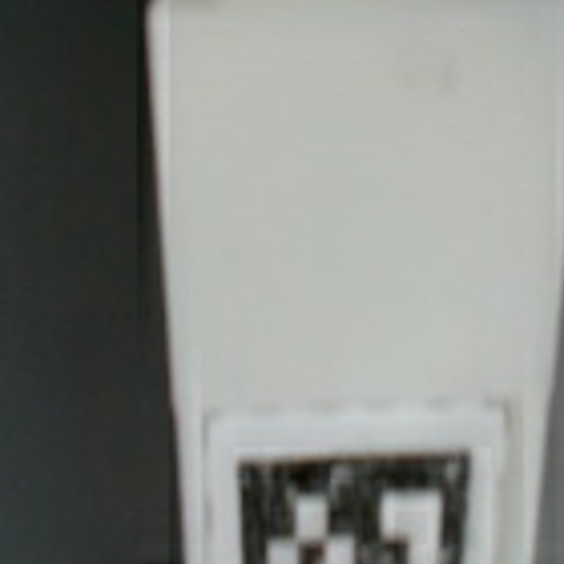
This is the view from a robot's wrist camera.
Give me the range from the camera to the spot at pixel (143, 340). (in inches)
Looks like 5.6 in.
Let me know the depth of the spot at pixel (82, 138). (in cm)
About 13.2 cm from the camera.
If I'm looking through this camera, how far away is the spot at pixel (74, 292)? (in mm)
Approximately 139 mm.
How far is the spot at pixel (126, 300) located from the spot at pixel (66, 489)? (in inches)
Looks like 1.2 in.
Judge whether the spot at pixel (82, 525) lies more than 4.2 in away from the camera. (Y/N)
Y
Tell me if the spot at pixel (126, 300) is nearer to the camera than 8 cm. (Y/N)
N
